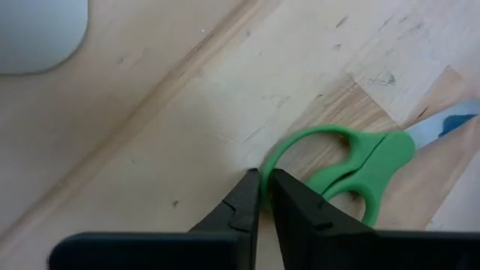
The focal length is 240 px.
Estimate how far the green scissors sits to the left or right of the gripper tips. 53 mm right.
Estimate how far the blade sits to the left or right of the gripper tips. 86 mm right.
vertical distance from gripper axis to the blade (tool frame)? 20 mm up.
